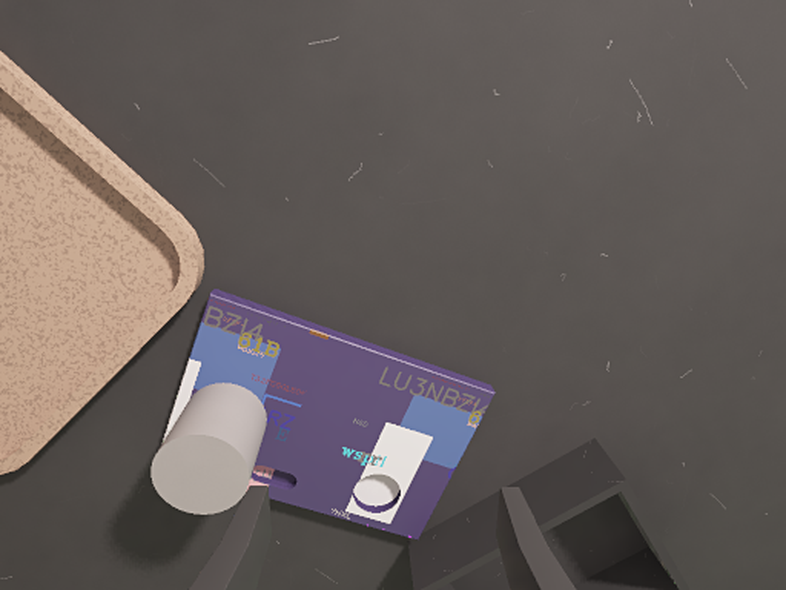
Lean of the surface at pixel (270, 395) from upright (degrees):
90°
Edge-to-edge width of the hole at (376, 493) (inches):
1 inch
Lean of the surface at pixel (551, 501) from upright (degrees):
0°
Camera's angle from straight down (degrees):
19°
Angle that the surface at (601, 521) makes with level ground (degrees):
0°
